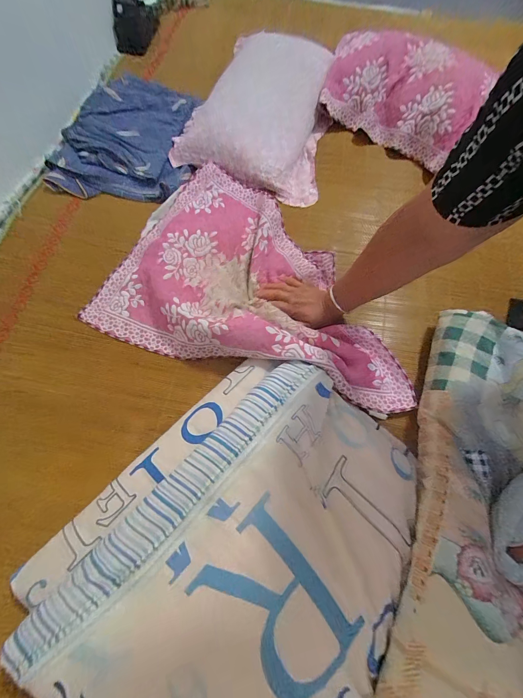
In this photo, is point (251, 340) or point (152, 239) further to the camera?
point (152, 239)

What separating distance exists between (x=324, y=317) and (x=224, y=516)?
0.364m

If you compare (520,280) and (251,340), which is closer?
(251,340)

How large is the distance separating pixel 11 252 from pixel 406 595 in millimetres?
854

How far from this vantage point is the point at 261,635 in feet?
1.102

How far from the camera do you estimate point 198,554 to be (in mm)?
355

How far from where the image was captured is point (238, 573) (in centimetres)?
35.1

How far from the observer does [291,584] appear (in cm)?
35.3

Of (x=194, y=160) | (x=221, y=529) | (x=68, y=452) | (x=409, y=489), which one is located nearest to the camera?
(x=221, y=529)

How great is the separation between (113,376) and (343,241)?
531 mm

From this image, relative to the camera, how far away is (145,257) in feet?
1.934

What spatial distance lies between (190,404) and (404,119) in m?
0.811

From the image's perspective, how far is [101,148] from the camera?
671 millimetres

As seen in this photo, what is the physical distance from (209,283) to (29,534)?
1.541 feet

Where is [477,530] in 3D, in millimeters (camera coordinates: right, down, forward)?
(272, 228, 374)

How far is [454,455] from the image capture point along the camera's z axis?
0.413 meters

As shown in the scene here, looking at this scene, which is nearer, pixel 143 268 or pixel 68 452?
pixel 68 452

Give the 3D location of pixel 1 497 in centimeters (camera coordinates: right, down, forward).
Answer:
(-38.2, 21.8, 43.6)

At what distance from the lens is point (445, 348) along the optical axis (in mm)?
495

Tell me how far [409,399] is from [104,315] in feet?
1.869

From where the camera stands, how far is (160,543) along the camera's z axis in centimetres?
35.4

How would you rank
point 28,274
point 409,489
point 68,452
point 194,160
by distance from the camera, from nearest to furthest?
point 409,489 → point 68,452 → point 28,274 → point 194,160

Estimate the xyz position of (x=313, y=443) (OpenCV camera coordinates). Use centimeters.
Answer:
(7.5, 13.5, 42.2)
